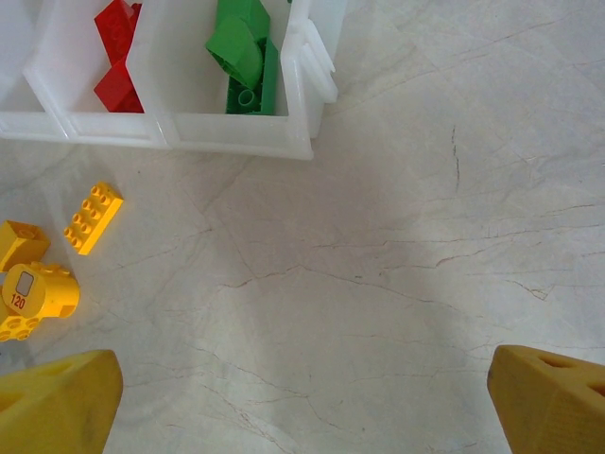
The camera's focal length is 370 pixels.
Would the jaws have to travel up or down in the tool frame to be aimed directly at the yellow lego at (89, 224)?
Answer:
Shift down.
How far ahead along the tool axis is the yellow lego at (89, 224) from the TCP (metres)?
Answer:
0.236 m along the approach axis.
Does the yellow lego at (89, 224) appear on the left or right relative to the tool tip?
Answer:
Left, no doubt.
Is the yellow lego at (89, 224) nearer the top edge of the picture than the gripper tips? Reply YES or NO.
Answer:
YES.
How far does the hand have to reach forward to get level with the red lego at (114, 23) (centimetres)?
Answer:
Close to 29.4 cm.
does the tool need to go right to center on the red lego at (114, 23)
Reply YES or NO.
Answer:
NO.
